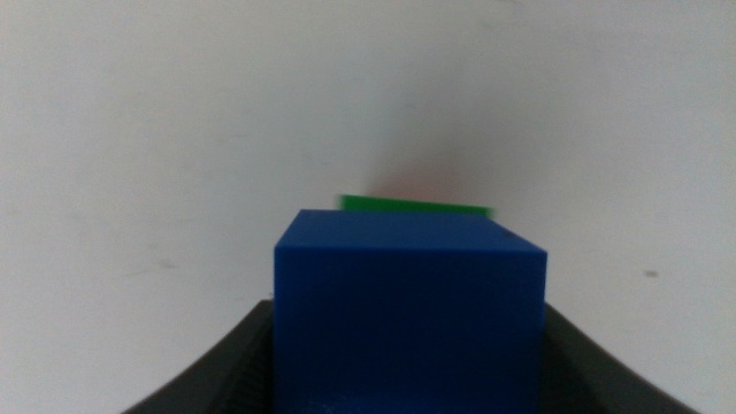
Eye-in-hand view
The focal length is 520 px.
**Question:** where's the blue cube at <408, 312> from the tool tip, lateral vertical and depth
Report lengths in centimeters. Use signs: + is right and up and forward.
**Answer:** (0.3, 0.8, 0.1)

